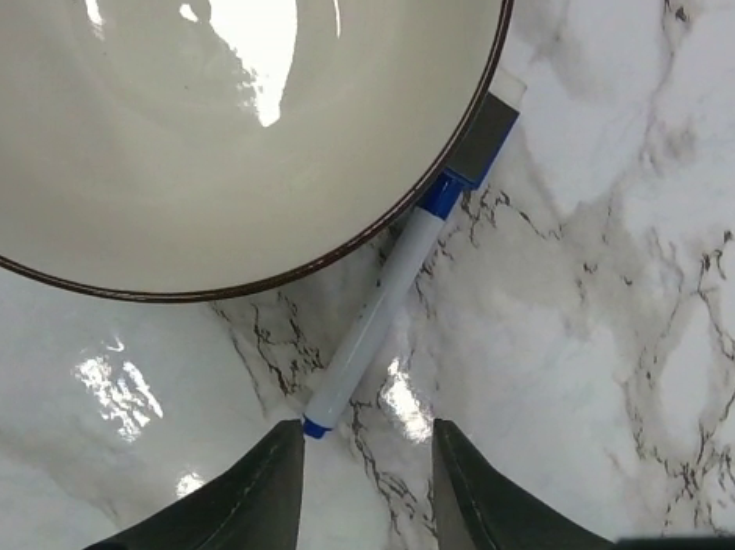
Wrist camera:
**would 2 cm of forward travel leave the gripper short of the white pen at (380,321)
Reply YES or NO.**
YES.

